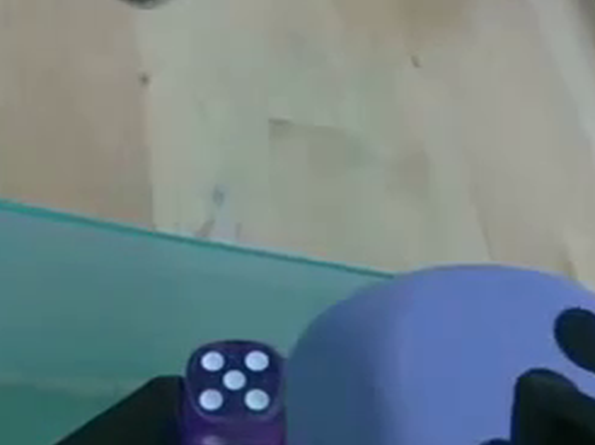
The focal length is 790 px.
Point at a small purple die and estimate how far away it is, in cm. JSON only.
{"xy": [233, 378], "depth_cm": 10.0}
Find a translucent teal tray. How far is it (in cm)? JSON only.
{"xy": [39, 305], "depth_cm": 20.4}
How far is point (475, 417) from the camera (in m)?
0.144
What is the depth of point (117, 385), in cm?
20.4
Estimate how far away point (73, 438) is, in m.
0.083
